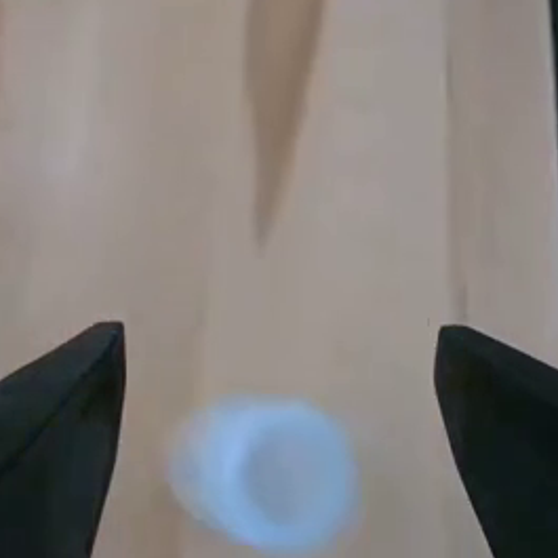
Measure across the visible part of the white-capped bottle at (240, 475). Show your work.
Physical size: about 6.1 cm
Edge pixels: (169, 475), (359, 475)
Size in pixels = 359 - 169 = 190 px
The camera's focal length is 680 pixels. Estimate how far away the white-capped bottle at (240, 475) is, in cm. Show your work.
Depth = focal length * physical size / size in pixels = 680 * 6.1 / 190 = 21.8 cm
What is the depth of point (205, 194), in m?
0.225
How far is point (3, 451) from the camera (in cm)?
6.4
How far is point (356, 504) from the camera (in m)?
0.214
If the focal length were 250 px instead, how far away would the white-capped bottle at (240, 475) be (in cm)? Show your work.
Depth = focal length * physical size / size in pixels = 250 * 6.1 / 190 = 8.0 cm
